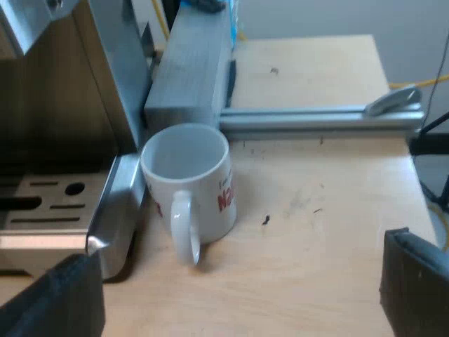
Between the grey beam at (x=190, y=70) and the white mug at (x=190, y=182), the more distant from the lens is the grey beam.
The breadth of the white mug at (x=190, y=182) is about 0.07m.
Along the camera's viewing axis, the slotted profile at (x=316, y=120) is 0.52m out.
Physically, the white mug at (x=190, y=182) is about 0.12m in length.
